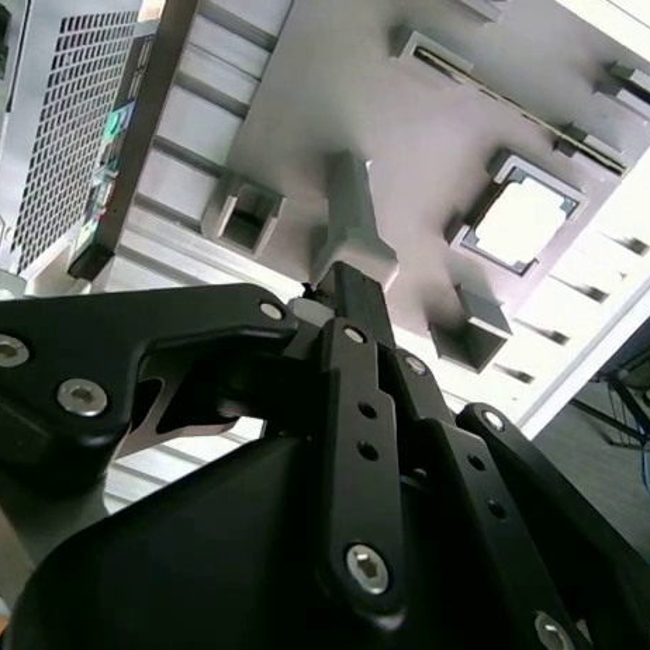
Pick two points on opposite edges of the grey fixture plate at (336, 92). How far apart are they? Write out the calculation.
Actual span ≈ 21.5 cm
Edge pixels: (268, 69), (591, 215)
Span in the image = √((591 - 268)² + (215 - 69)²) = 354 px
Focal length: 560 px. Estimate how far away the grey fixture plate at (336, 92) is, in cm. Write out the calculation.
Distance = focal length × actual span / span in the image = 560 × 21.5 / 354 = 34.0 cm
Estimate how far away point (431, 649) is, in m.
0.07
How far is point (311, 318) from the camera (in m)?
0.13
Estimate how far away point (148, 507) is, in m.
0.07
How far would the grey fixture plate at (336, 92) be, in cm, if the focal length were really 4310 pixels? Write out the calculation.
Distance = focal length × actual span / span in the image = 4310 × 21.5 / 354 = 261.8 cm
